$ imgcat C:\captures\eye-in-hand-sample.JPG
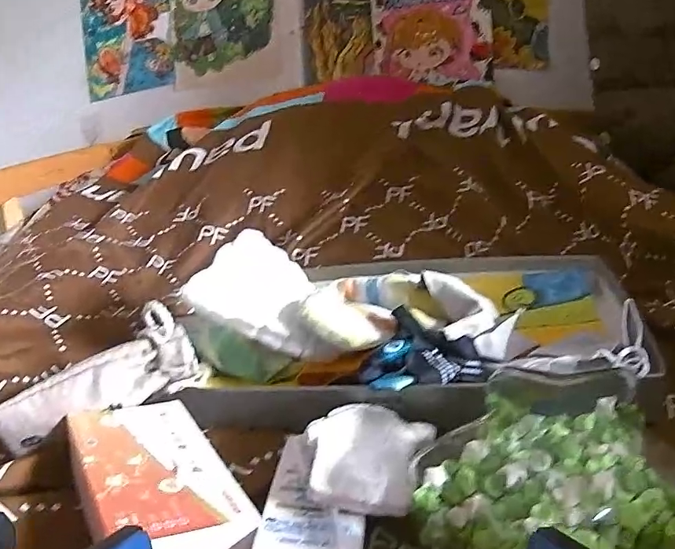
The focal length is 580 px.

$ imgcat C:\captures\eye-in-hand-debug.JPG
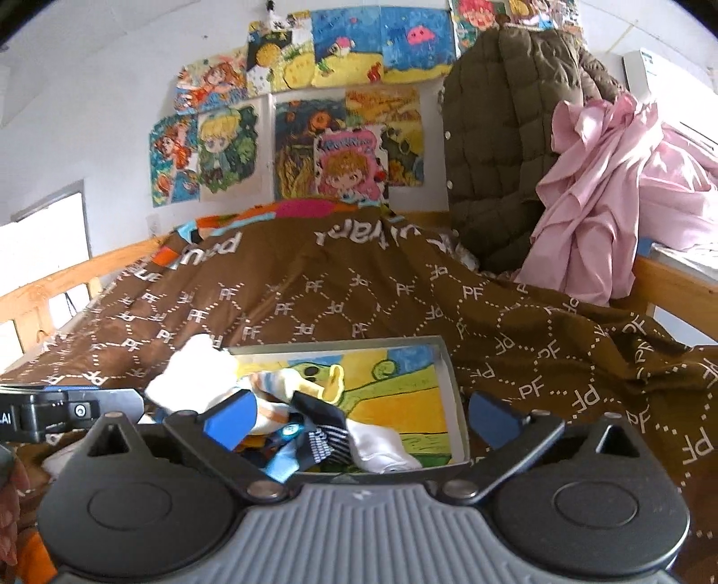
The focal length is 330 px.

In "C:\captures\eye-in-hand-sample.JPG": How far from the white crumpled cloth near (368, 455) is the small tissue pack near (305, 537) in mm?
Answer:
62 millimeters
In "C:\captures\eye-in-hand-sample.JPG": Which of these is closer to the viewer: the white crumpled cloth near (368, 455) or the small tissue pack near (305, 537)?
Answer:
the small tissue pack
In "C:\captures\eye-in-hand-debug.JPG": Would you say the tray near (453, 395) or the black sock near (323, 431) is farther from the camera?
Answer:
the tray
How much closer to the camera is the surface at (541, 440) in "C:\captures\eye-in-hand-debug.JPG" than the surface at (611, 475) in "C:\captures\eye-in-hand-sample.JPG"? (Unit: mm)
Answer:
163 millimeters
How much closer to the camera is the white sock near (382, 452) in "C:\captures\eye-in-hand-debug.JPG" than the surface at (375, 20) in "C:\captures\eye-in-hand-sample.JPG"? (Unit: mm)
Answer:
913 millimeters
